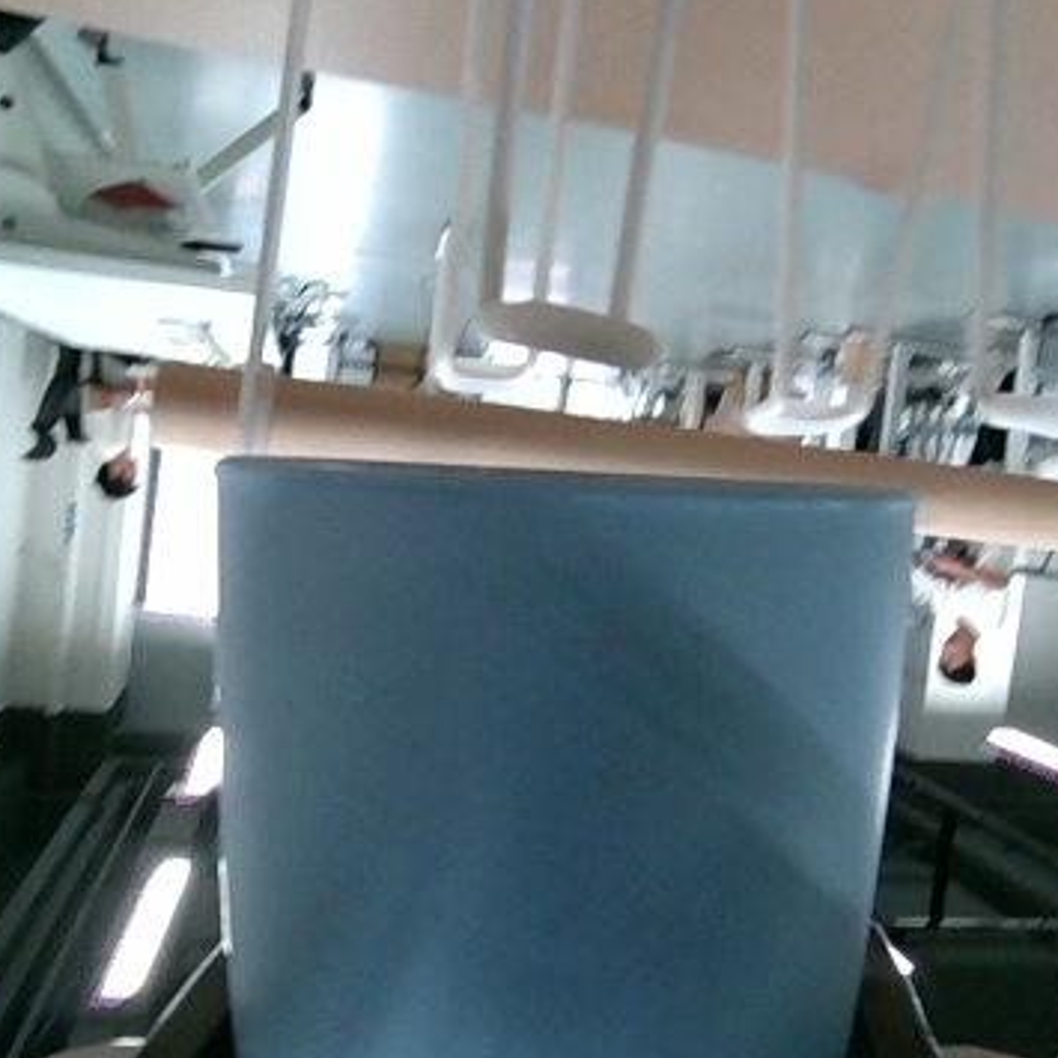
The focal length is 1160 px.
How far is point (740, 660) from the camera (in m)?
0.115
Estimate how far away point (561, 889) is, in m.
0.118
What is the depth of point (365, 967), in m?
0.122
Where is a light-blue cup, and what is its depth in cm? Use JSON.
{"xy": [561, 725], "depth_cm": 11.4}
